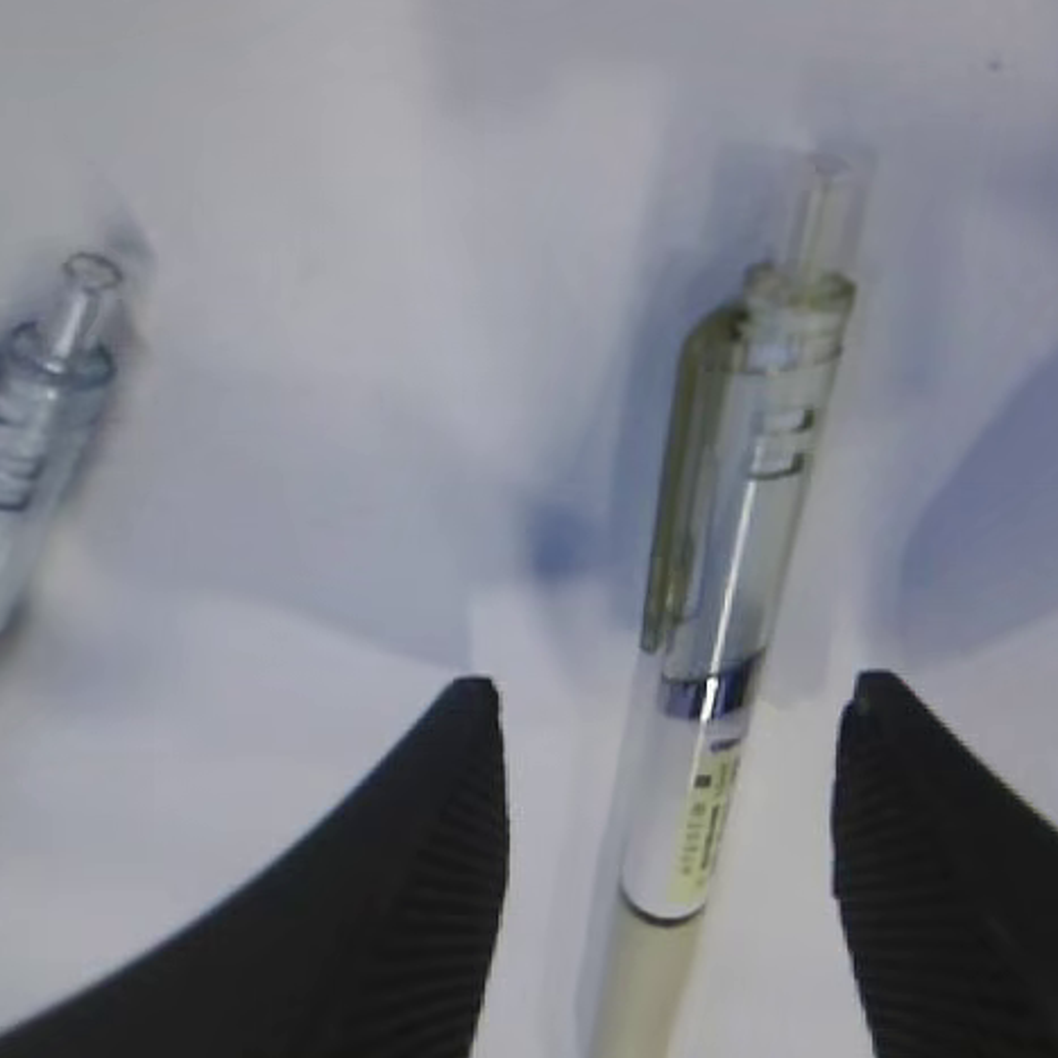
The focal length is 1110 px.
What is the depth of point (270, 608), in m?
0.14
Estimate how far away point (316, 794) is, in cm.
15.6
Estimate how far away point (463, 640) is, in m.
0.14
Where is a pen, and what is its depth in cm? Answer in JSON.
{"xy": [757, 363], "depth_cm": 10.8}
